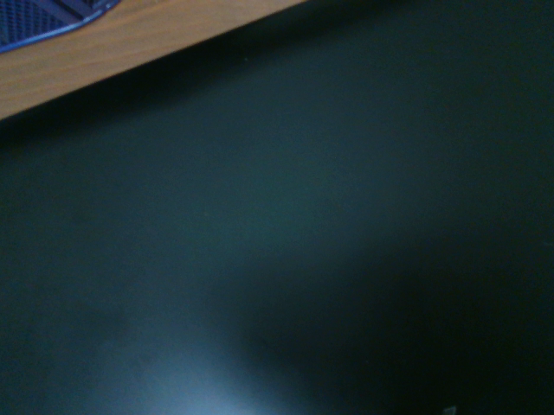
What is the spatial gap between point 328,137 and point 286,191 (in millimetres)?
28

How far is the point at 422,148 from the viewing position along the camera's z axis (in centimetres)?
21.4

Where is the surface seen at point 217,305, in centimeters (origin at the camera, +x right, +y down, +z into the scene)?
(-2.6, 4.4, 22.3)

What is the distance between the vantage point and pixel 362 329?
0.217m

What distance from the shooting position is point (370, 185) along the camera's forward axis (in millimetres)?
216

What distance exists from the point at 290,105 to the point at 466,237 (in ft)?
0.293

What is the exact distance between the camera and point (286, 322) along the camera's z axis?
22.0 centimetres

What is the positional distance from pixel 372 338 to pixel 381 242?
40 mm

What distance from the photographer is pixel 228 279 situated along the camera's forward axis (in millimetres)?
223

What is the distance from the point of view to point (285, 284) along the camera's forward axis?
220 mm

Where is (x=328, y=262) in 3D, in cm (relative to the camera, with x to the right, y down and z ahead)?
(2.1, 2.5, 21.9)

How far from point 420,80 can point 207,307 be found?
129 millimetres

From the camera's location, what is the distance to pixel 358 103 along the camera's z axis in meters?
0.215

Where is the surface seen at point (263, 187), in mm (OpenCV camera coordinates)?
(-6, -7, 220)

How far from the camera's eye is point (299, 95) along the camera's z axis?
0.217 meters

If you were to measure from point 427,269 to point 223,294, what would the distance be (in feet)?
0.279

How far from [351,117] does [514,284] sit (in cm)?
9.4

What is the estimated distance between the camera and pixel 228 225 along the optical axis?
0.222m
